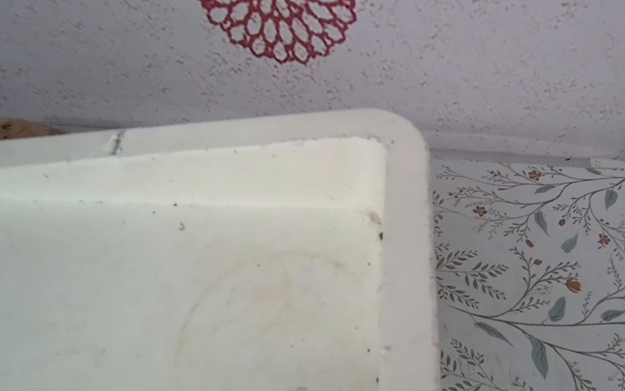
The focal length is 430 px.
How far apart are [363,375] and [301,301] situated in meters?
0.032

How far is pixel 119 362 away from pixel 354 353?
0.074 meters

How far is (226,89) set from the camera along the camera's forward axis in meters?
0.571

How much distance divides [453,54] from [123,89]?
0.394m

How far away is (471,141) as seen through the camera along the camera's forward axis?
54.1 centimetres

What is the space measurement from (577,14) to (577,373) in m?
0.336

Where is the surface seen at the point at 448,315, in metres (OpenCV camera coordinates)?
(0.134, 0.109, 0.393)

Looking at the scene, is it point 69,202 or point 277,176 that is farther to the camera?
point 69,202

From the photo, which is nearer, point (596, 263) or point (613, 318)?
point (613, 318)

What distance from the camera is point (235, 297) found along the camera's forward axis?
0.486 feet

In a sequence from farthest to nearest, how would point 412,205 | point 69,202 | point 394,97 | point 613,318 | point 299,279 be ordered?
point 394,97, point 613,318, point 69,202, point 299,279, point 412,205

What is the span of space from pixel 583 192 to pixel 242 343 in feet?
1.561

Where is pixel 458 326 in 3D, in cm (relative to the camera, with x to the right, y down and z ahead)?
(14.2, 11.7, 38.3)

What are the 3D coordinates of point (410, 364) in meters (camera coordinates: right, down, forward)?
(0.022, 0.036, 0.092)

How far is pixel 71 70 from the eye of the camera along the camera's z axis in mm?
592

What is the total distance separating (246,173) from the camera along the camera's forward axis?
0.164 meters

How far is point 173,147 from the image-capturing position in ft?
0.558

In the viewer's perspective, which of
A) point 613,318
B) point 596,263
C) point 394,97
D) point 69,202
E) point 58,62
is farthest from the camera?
point 58,62

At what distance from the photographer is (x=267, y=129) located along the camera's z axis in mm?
163

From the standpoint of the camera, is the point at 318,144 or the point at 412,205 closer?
the point at 412,205

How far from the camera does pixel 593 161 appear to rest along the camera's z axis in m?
0.490

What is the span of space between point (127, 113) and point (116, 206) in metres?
0.473

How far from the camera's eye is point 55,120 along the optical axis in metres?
0.652
